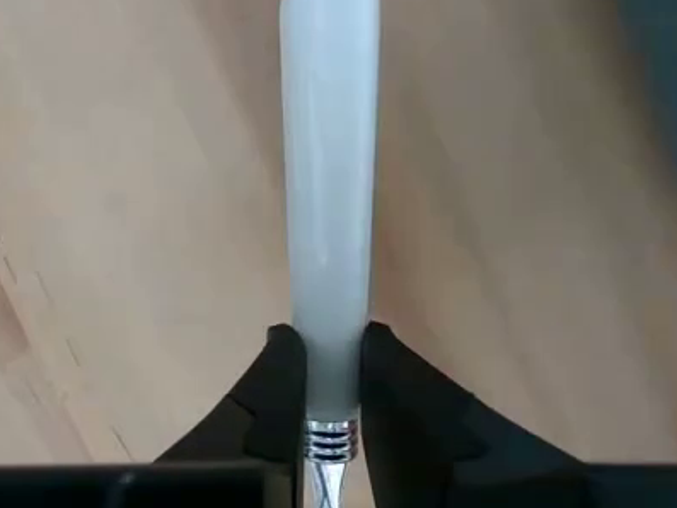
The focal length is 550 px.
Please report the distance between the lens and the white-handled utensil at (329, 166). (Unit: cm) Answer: 8.8 centimeters
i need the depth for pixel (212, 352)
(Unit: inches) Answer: 7.6 inches
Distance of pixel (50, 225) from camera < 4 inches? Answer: no
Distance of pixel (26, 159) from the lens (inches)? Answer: 7.1 inches
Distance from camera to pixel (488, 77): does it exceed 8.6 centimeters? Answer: yes
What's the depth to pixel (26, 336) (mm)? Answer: 195 millimeters
